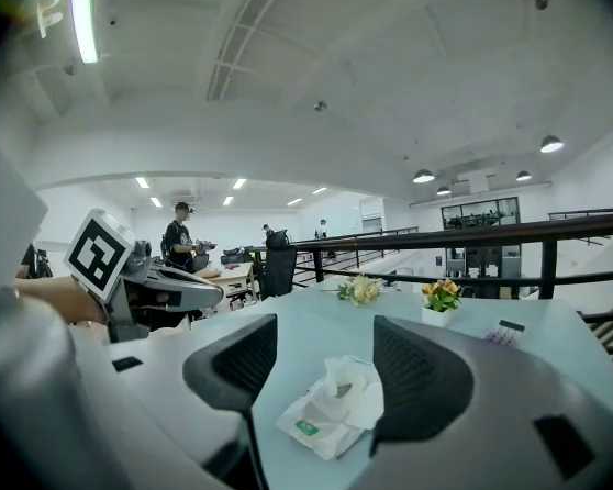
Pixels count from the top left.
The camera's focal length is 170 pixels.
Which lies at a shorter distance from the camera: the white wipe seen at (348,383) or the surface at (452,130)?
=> The white wipe seen at (348,383)
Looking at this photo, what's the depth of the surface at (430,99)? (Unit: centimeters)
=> 191.9 cm
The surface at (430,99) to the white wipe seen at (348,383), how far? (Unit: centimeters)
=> 402.5 cm
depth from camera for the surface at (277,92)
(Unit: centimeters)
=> 211.8 cm
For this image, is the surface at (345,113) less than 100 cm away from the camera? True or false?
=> False
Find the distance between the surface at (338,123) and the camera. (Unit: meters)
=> 2.879 m
